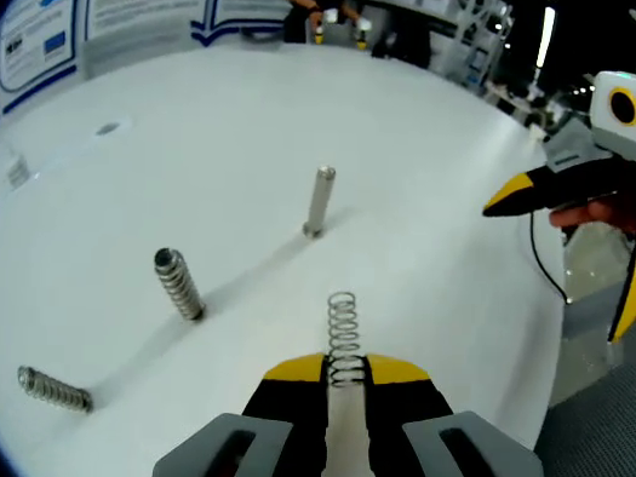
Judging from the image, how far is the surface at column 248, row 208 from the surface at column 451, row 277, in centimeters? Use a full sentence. The distance from the surface at column 248, row 208 to the surface at column 451, row 277 is 17.9 centimeters.
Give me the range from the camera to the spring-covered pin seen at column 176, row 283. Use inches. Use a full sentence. The estimated depth of the spring-covered pin seen at column 176, row 283 from the camera is 4.3 inches.
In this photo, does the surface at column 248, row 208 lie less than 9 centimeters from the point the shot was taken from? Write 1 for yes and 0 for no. 0
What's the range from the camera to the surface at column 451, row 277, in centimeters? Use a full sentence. The range from the camera to the surface at column 451, row 277 is 19.5 centimeters.
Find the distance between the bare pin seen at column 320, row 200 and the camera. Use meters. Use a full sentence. The z-distance from the camera to the bare pin seen at column 320, row 200 is 0.172 meters.
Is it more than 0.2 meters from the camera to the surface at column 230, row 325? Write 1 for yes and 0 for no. 0
